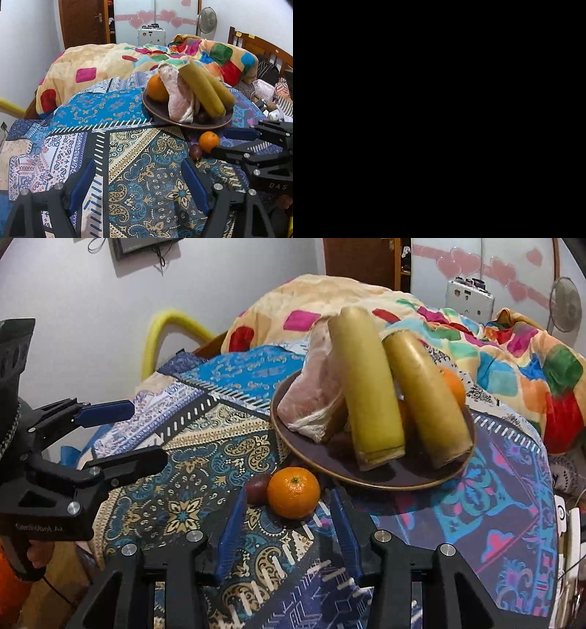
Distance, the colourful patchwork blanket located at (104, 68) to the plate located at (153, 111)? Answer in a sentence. The segment joining the colourful patchwork blanket located at (104, 68) and the plate located at (153, 111) has a length of 39.7 centimeters.
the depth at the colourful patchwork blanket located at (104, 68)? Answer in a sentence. The colourful patchwork blanket located at (104, 68) has a depth from the camera of 51.3 centimeters.
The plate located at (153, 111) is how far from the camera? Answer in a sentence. The z-distance from the camera to the plate located at (153, 111) is 23.0 centimeters.
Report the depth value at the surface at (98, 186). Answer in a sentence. From the lens, the surface at (98, 186) is about 14.1 centimeters away.
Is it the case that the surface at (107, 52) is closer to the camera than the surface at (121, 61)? nope
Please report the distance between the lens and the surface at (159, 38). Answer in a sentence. The camera sees the surface at (159, 38) at a depth of 150.8 centimeters.
